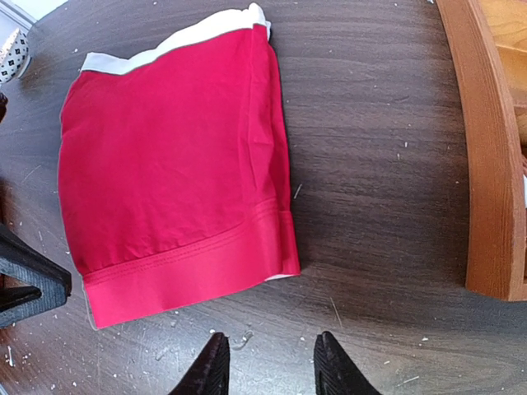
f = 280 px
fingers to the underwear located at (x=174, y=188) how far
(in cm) 11.6 cm
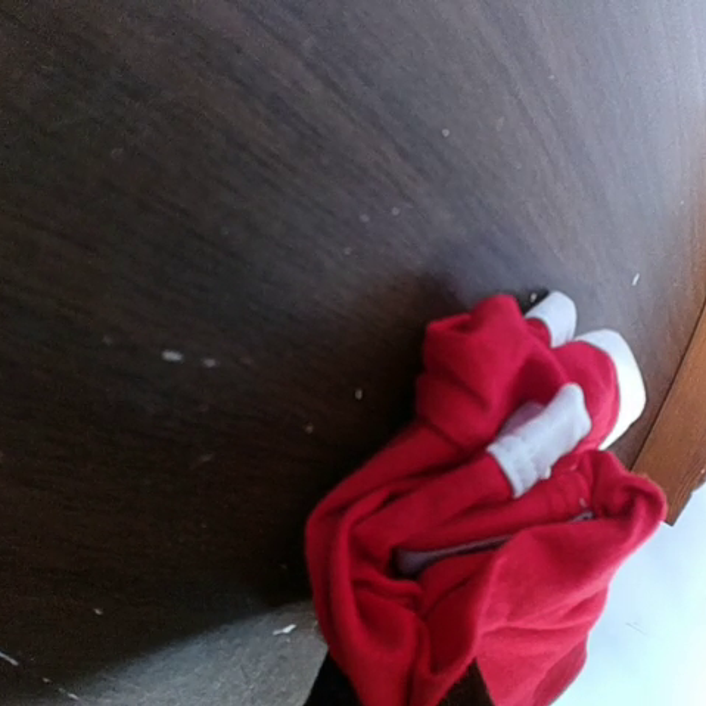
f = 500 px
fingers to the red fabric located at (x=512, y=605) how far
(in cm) 3.3 cm
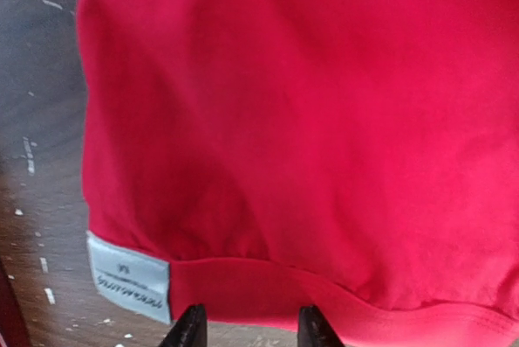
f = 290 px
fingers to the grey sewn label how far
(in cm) 4.3 cm
